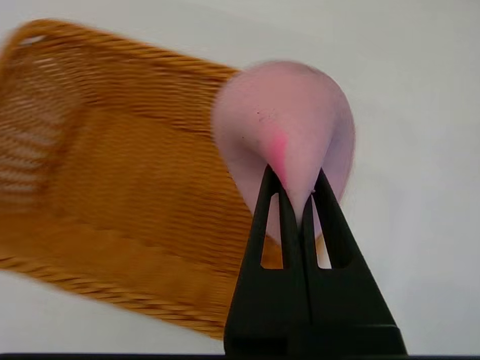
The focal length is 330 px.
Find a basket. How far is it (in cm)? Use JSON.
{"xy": [88, 199], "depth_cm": 31.8}
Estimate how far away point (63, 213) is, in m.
0.314
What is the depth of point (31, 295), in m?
0.295
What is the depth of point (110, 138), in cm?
33.4
